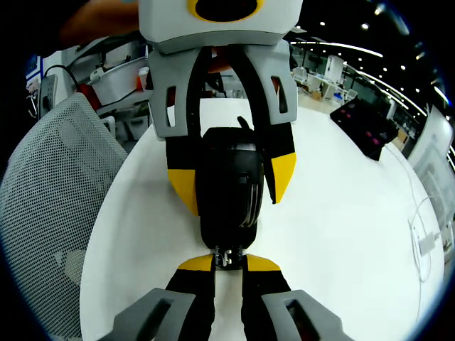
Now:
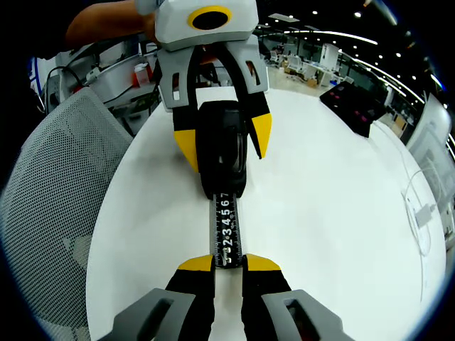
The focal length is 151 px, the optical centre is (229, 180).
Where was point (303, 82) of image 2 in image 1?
[308, 94]
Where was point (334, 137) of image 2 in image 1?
[347, 163]
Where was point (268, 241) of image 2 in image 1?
hidden
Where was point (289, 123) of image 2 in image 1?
[301, 147]
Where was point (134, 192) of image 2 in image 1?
[126, 223]
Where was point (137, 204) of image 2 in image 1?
[130, 238]
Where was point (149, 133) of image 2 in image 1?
[146, 149]
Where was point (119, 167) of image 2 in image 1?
[112, 187]
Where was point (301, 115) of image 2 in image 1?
[312, 136]
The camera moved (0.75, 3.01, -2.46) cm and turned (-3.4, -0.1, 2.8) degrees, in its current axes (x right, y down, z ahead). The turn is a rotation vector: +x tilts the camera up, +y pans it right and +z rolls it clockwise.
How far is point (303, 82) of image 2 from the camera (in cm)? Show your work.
In image 1: (308, 94)
Lens distortion: too large to triangulate
Depth ≈ 282.9 cm
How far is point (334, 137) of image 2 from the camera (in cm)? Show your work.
In image 1: (347, 163)
Lens distortion: too large to triangulate
Depth ≈ 23.7 cm
